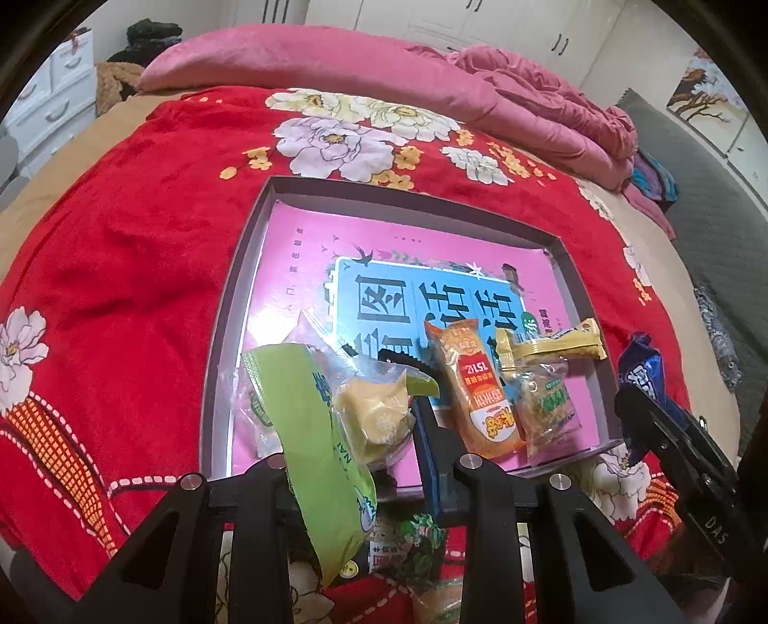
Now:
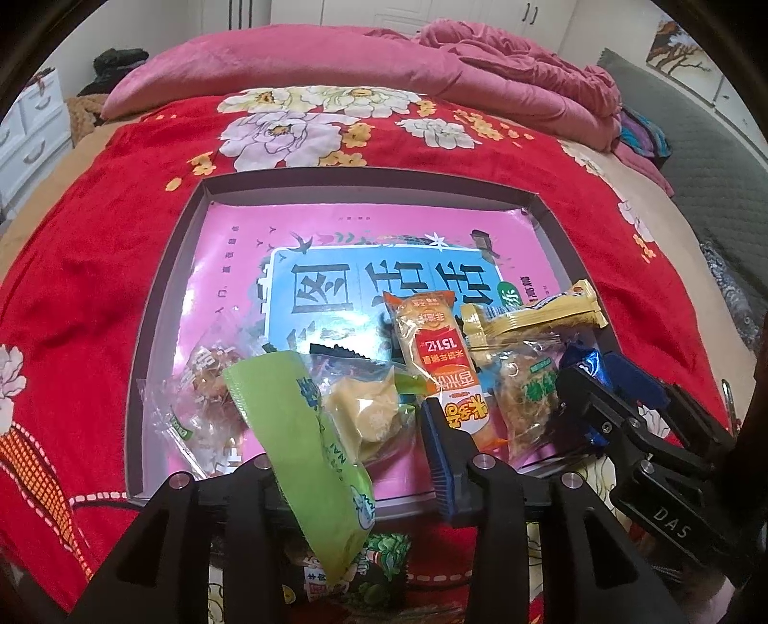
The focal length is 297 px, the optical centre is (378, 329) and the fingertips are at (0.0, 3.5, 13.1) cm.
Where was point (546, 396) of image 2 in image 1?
[556, 407]
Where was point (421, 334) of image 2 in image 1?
[461, 359]
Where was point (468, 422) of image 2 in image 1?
[502, 430]
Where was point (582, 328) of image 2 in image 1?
[587, 357]
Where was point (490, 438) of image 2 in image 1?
[516, 441]
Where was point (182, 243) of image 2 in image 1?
[251, 236]
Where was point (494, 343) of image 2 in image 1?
[520, 363]
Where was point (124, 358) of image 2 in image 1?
[183, 340]
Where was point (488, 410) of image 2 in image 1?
[514, 419]
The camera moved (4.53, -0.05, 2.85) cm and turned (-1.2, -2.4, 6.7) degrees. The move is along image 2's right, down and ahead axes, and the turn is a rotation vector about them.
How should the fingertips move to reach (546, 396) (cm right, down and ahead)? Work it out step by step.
Match in image 1: (556, 407)
Lens distortion: too large to triangulate
Depth ≈ 13.6 cm
Right of the camera ≈ 8.9 cm
Down from the camera ≈ 3.5 cm
From the fingertips = (right, down, depth) − fingertips = (8.9, 3.5, 13.6) − (0.0, 3.5, 13.1) = (8.9, 0.0, 0.5) cm
Between the fingers? no
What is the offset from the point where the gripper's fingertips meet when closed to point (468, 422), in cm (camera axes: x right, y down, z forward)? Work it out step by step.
Match in image 1: (502, 430)
Lens distortion: too large to triangulate
Depth ≈ 12.9 cm
Right of the camera ≈ 4.2 cm
Down from the camera ≈ 4.3 cm
From the fingertips = (right, down, depth) − fingertips = (4.2, 4.3, 12.9) − (0.0, 3.5, 13.1) = (4.2, 0.8, -0.2) cm
Between the fingers? maybe
